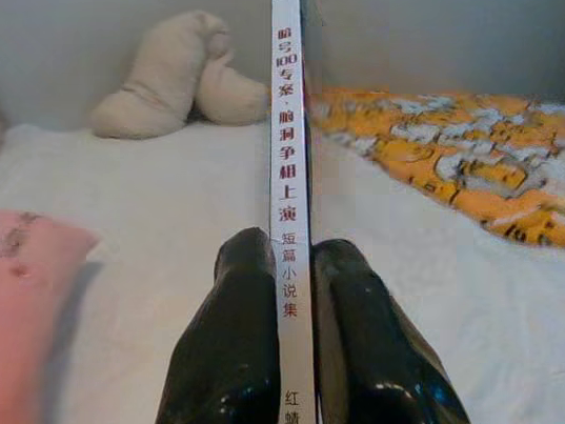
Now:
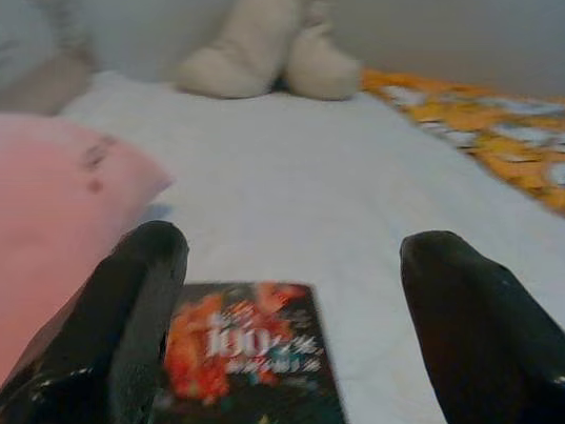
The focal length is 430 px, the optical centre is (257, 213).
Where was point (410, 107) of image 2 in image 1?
[318, 120]
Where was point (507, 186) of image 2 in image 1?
[406, 186]
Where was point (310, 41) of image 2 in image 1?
[217, 72]
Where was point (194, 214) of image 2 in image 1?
[124, 266]
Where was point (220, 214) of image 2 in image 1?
[149, 261]
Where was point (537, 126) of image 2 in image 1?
[426, 123]
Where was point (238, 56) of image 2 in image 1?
[149, 95]
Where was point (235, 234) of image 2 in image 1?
[164, 279]
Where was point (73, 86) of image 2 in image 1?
out of view
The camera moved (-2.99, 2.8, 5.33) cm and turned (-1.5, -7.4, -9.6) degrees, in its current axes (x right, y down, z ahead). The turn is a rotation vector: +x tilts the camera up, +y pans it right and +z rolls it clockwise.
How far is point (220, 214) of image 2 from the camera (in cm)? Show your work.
Same point in image 1: (149, 261)
Lens distortion: small
Without the rotation = (149, 261) rotated by (1.5, 7.4, 9.6) degrees = (201, 235)
Disparity in y = 235 - 214 = 21 px
Pixels from centre = 235 - 213 = 22 px
Depth = (focal length * move down - pixels from centre * move ahead) / disparity = (430 * 2.8 - 22 * 5.33) / 21 = (1204 - 117.26) / 21 = 1086.74 / 21 = 51.7 cm
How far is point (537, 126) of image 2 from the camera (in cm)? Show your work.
Same point in image 1: (426, 123)
Lens distortion: small
Without the rotation = (426, 123) rotated by (1.5, 7.4, 9.6) degrees = (510, 141)
Disparity in x = 510 - 537 = -27 px
Pixels from centre = 510 - 257 = 253 px
Depth = (focal length * move right - pixels from centre * move ahead) / disparity = (430 * (-2.99) - 253 * 5.33) / (-27) = (-1285.7 - 1348.49) / (-27) = -2634.19 / (-27) = 97.6 cm
